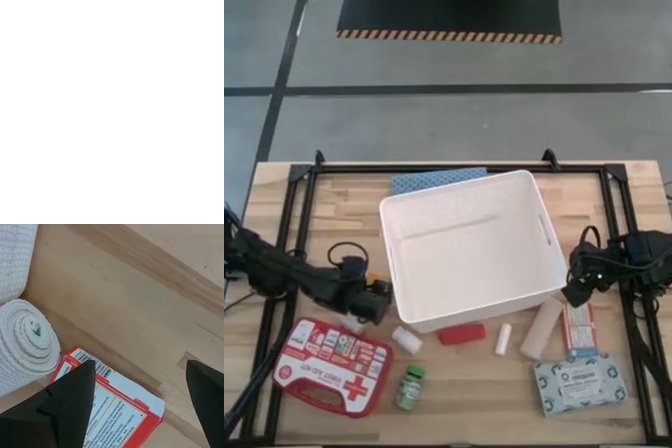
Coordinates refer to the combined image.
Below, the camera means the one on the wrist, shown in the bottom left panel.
Prompt: I want to know how far the spot at [114, 265] is from the camera. Answer in cm.
Response: 14.3

Prompt: Find the distance between the spot at [114, 265] and the red-white box at [110, 416]. Answer in cm.
Response: 10.0

Prompt: For the spot at [193, 437] and the spot at [150, 261], which is farther from the camera?
Response: spot at [193, 437]

Prompt: I'm trying to figure out if the spot at [17, 359] or the red-white box at [110, 416] is closer to the camera. Which?
Response: spot at [17, 359]

Prompt: How far is the spot at [193, 437] away from the spot at [46, 225] in cm?
Response: 18.3

